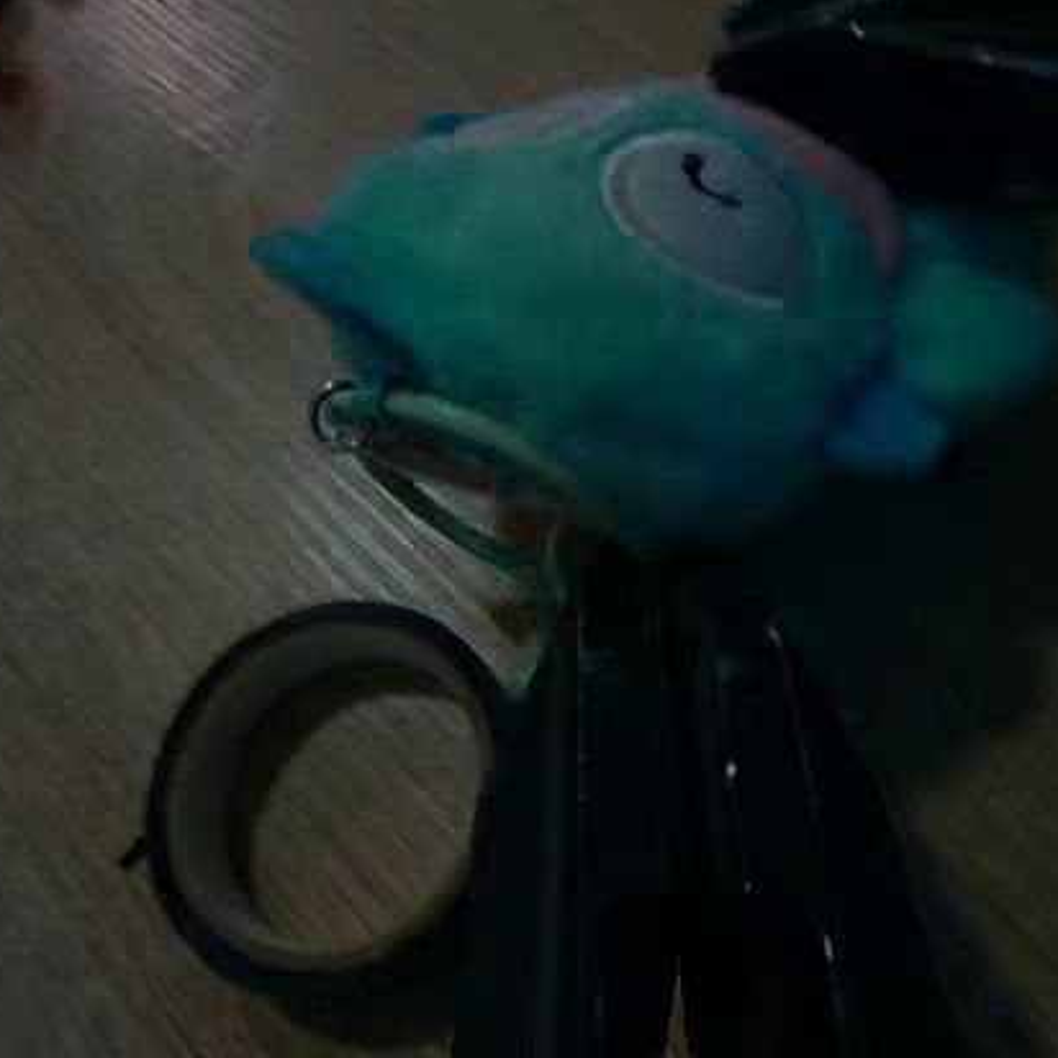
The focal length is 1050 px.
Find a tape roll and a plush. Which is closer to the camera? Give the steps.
Tape roll: at (309, 789), depth ≈ 13.1 cm
Plush: at (630, 317), depth ≈ 9.6 cm
Comparison: 9.6 < 13.1
Closer: plush
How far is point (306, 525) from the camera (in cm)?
15.1
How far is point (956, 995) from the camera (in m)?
0.111
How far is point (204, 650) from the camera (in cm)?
14.5
